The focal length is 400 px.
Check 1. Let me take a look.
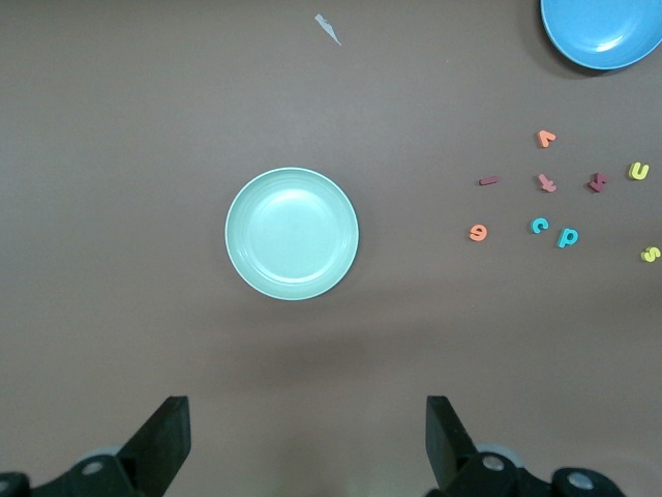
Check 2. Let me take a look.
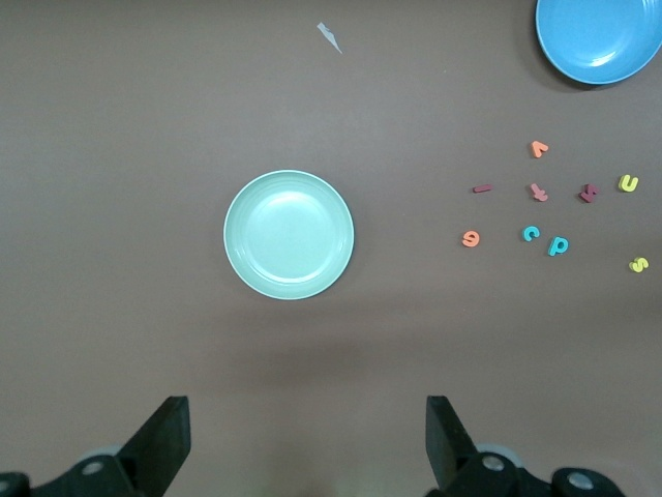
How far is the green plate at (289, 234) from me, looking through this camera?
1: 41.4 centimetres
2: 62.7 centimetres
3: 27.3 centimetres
2
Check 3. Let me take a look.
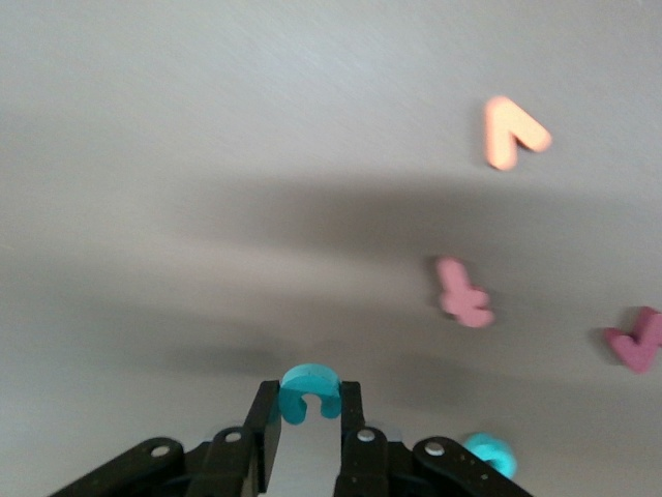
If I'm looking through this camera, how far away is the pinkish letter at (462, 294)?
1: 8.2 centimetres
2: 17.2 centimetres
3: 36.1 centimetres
2
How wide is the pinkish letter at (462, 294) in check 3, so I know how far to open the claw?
1.7 centimetres
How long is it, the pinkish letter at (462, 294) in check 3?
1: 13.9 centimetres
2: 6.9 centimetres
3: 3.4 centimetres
3
